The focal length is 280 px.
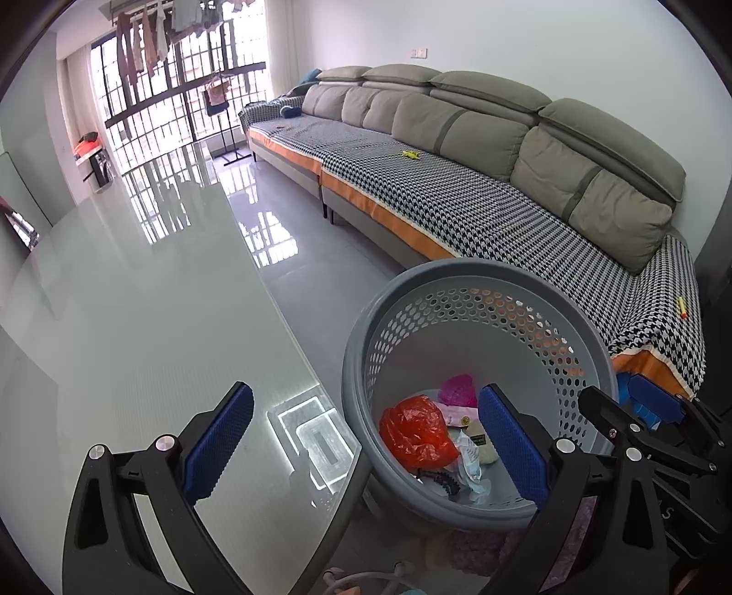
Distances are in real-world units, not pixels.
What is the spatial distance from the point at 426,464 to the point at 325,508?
0.173 meters

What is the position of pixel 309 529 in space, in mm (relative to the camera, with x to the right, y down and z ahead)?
(-31, 121, 114)

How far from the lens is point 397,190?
0.916 metres

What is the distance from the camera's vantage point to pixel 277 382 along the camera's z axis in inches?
6.84

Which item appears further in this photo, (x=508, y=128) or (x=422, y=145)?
(x=422, y=145)

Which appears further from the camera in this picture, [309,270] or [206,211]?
[309,270]

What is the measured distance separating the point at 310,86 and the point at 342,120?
849 mm

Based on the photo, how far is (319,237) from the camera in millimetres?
1509

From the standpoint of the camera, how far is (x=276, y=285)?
1.263 m

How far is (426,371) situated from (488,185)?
96.5 centimetres

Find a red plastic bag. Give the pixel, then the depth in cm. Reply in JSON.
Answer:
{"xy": [417, 433], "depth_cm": 27.8}

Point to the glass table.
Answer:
(115,321)

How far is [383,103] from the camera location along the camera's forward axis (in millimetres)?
1454

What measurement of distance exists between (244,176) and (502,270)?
2617mm

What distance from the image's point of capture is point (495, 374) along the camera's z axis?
352 millimetres

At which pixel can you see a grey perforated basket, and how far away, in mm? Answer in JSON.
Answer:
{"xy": [481, 270], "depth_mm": 283}

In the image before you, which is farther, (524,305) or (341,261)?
(341,261)

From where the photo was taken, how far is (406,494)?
0.142 meters

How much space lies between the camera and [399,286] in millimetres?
255

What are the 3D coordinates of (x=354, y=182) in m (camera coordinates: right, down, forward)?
(-0.049, -0.498, 1.052)
